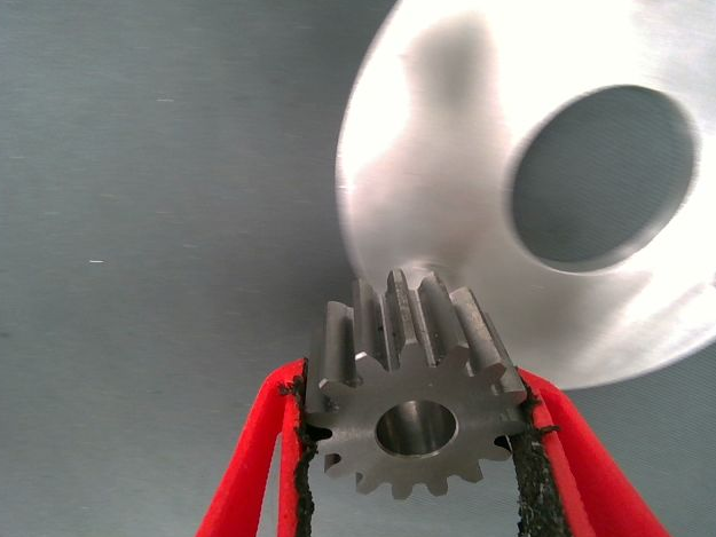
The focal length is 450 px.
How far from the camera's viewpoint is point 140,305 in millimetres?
135

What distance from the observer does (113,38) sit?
0.341ft

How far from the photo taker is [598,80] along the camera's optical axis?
10.6 centimetres

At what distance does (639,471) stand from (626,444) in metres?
0.018

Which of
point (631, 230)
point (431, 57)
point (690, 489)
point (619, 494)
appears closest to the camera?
point (619, 494)

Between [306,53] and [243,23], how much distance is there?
0.051 feet

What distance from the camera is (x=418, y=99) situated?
0.343 feet

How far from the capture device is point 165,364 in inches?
5.73

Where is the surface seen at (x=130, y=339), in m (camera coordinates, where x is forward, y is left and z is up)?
(0.141, 0.072, -0.022)

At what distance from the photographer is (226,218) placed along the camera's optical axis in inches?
4.86

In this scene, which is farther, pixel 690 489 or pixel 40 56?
pixel 690 489

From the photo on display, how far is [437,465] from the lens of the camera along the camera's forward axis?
84 millimetres

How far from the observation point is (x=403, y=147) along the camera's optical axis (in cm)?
11.0

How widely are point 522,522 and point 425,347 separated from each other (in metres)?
0.035

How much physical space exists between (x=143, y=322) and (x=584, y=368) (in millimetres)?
142

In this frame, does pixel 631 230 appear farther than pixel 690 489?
No

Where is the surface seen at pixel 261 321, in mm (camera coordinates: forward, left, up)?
(139, 30, -16)

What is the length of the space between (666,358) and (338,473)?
0.123m

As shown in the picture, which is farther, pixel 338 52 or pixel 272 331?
pixel 272 331

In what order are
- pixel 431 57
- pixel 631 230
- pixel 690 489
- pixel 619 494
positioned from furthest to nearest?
1. pixel 690 489
2. pixel 631 230
3. pixel 431 57
4. pixel 619 494

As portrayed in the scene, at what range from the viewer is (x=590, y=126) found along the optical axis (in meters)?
0.113

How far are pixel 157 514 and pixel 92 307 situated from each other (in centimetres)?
9.8

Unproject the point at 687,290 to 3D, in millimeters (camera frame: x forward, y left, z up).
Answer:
(132, -100, -7)
